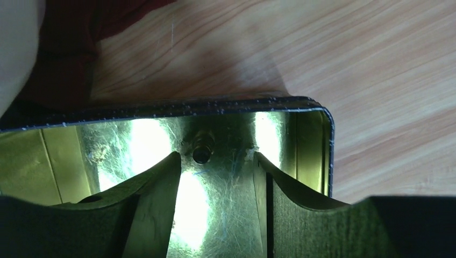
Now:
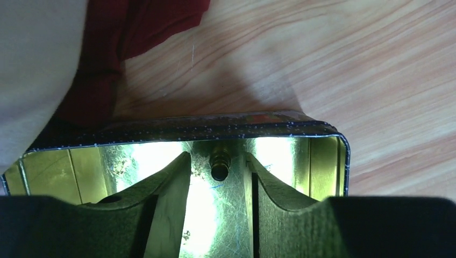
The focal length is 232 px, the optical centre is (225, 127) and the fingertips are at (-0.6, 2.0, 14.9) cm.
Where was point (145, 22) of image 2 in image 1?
out of view
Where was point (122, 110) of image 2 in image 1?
[99, 94]
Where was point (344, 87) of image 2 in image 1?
[330, 66]
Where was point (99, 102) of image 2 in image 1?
[72, 84]
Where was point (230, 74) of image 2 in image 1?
[213, 54]
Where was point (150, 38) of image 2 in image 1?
[126, 16]
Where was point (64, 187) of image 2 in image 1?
[38, 177]
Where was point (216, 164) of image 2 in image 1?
[198, 147]
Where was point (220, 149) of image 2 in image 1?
[204, 133]
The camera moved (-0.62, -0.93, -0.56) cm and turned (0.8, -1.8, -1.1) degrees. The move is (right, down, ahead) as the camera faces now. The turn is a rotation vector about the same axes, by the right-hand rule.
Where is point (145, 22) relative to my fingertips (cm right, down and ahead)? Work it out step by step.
In image 1: out of view, so can't triangulate
Estimated depth ≈ 13.7 cm
Right of the camera = (x − centre x) × depth ÷ focal length = (145 − 225) × 13.7 ÷ 232 = -4.7 cm
Down from the camera = (y − centre y) × depth ÷ focal length = (22 − 127) × 13.7 ÷ 232 = -6.2 cm
From the fingertips = (right, down, depth) − fingertips = (-4.7, -6.2, 13.7) − (-0.6, 2.0, 14.9) = (-4.1, -8.2, -1.2) cm
Is that point where the fingertips would close? no
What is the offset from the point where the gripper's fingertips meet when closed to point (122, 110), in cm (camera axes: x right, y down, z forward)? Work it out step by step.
In image 1: (99, 94)
Lens distortion: small
Corrected for the turn = (99, 94) rotated by (-0.8, 1.8, 1.1) degrees = (109, 96)
Shift in y = 96 − 110 = -14 px
Pixels from centre = 96 − 127 = -31 px
Depth = (focal length × move down − pixels from centre × move ahead) ÷ shift = (232 × (-0.93) − (-31) × (-0.56)) ÷ (-14) = (-215.76 − 17.36) ÷ (-14) = -233.12 ÷ (-14) = 16.7 cm
Right of the camera = (x − centre x) × depth ÷ focal length = (122 − 225) × 16.7 ÷ 232 = -7.4 cm
Down from the camera = (y − centre y) × depth ÷ focal length = (110 − 127) × 16.7 ÷ 232 = -1.2 cm
From the fingertips = (right, down, depth) − fingertips = (-7.4, -1.2, 16.7) − (-0.6, 2.0, 14.9) = (-6.8, -3.2, 1.8) cm
Is that point where the fingertips would close? no
